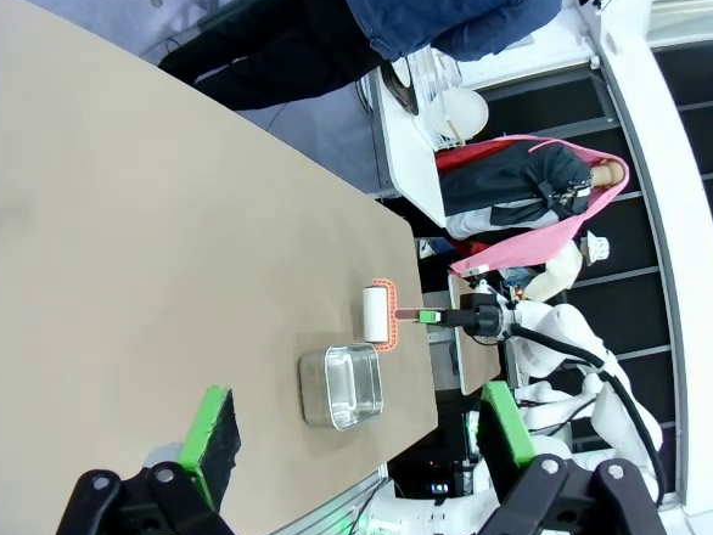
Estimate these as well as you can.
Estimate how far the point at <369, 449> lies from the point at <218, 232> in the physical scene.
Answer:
Around 49.7 centimetres.
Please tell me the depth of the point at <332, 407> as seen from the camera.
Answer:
Around 65.2 centimetres.
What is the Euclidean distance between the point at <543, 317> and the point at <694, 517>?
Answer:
Around 438.8 centimetres.
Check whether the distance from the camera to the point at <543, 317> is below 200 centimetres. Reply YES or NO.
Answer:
YES.
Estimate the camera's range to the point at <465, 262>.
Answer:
Around 209.8 centimetres.
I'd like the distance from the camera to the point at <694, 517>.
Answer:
Around 294.9 centimetres.
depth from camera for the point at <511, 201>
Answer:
Around 194.1 centimetres.
